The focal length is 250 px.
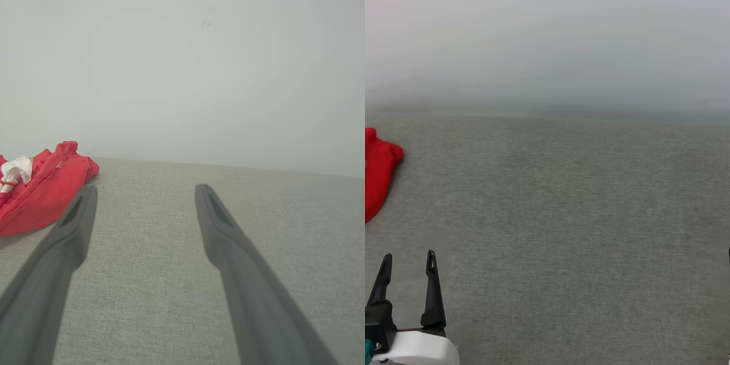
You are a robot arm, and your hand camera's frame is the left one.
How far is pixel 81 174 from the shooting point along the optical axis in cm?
35.1

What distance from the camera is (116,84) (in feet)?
2.013

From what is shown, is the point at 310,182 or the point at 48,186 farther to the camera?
the point at 310,182

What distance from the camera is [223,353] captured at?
19.5cm

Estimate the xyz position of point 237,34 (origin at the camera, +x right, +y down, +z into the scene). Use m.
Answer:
(0.124, -0.332, 0.553)

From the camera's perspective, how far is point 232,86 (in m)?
0.604

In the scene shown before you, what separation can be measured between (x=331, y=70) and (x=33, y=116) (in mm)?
772

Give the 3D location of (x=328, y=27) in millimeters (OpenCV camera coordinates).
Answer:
(313, -333, 542)

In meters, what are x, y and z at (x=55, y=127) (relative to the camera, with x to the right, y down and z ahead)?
(-0.365, -0.160, 0.677)

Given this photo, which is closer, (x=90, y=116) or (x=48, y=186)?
(x=48, y=186)

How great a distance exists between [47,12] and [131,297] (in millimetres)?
666

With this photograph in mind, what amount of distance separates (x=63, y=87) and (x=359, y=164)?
0.804 meters

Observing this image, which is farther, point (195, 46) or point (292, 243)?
point (195, 46)

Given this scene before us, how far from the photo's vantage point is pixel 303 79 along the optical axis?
1.940ft

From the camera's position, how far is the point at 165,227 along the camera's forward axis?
30.8 centimetres

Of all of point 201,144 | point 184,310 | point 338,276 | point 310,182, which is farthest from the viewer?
point 201,144

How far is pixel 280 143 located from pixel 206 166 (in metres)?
0.281

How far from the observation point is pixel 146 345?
19.5 cm

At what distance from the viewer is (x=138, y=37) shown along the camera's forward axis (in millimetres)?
563

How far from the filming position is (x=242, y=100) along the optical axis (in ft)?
2.029

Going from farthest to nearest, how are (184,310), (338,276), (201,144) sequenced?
1. (201,144)
2. (338,276)
3. (184,310)

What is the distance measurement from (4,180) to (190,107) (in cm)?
46.8

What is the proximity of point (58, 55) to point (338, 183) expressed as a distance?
677 millimetres
